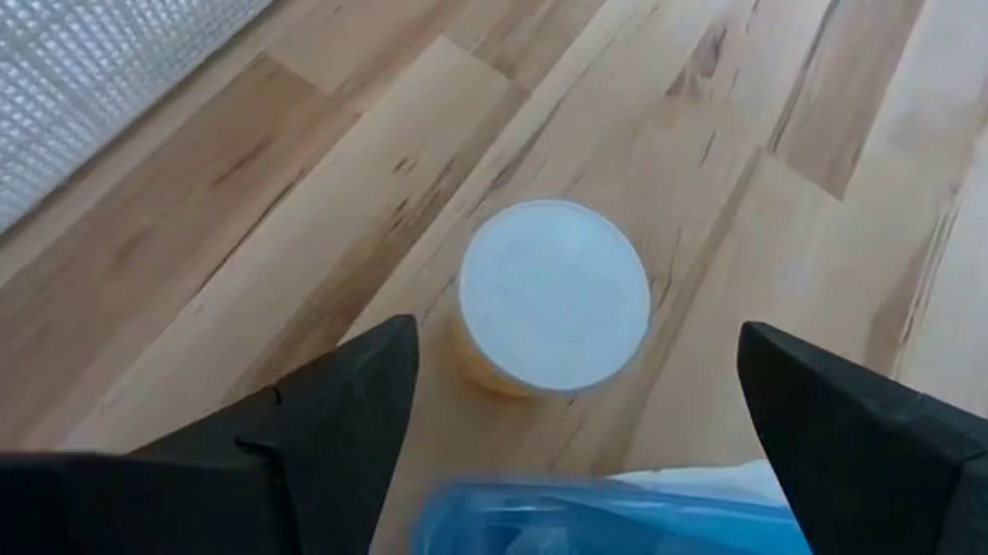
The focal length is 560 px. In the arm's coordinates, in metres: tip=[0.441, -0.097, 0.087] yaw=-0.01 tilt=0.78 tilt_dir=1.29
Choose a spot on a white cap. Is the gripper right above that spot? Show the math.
White cap: at (554, 296)
Spot straight below the gripper: (569, 361)
Error right in the picture ~ -0.004 m
Error up in the picture ~ 0.014 m
Picture right, in the arm's axes = (cos(yaw), sin(yaw)) = (cos(-0.01), sin(-0.01)) = (1.000, -0.010)
Picture up, in the arm's axes = (-sin(yaw), cos(yaw)) = (0.010, 1.000)
Move = error right * picture right + error up * picture up = -0.004 * (1.000, -0.010) + 0.014 * (0.010, 1.000) = (-0.004, 0.014) m
Goal = tip + move = (0.441, -0.097) + (-0.004, 0.014) = (0.437, -0.083) m
Distance to move = sqrt((-0.004)**2 + 0.014**2) = 0.015 m
Lined up (within 0.02 m)? 0.015 < 0.02, so yes
